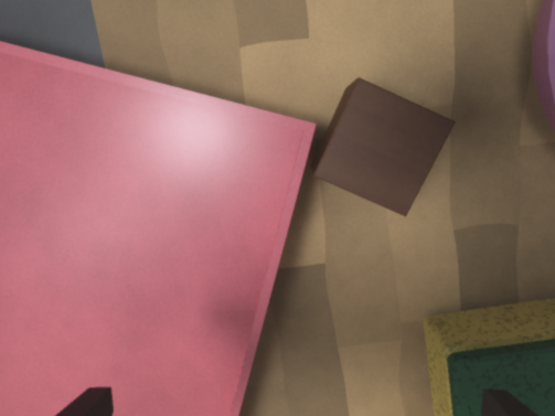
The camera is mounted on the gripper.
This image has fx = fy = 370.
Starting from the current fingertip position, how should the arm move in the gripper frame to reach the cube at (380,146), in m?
Right 0.024 m, then up 0.062 m, then forward 0.023 m

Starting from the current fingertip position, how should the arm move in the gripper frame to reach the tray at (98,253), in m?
Left 0.076 m, then up 0.021 m, then forward 0.053 m

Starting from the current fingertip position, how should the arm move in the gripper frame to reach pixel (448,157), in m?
Right 0.055 m, then up 0.058 m, then forward 0.053 m

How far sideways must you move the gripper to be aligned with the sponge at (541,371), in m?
Right 0.077 m

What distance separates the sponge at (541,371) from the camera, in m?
0.115 m

